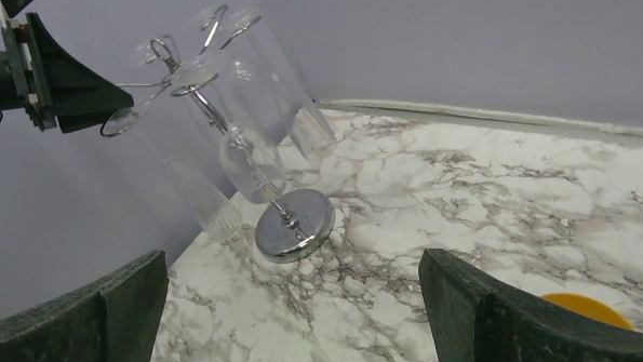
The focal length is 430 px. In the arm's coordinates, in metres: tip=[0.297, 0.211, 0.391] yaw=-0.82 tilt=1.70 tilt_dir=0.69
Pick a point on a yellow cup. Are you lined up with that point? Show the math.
Yellow cup: at (584, 305)
Spot straight below the gripper: below the image
Gap right in the image ≈ 0.120 m
Gap up in the image ≈ 0.069 m
Image right, in the arm's axes = (cos(yaw), sin(yaw)) = (cos(-0.82), sin(-0.82)) = (0.682, -0.731)
Image up, in the arm's axes = (-sin(yaw), cos(yaw)) = (0.731, 0.682)
Move = gap right × image right + gap up × image up = 0.120 × (0.682, -0.731) + 0.069 × (0.731, 0.682) = (0.132, -0.041) m
Goal = tip + move = (0.297, 0.211) + (0.132, -0.041) = (0.429, 0.170) m
Length of the move = √(0.132² + (-0.041)²) = 0.138 m
Lined up (within 0.02 m)? 0.138 ≥ 0.02, so no
